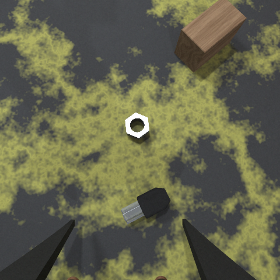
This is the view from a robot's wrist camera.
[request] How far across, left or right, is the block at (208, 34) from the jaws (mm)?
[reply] 63 millimeters right
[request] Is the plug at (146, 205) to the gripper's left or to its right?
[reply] right
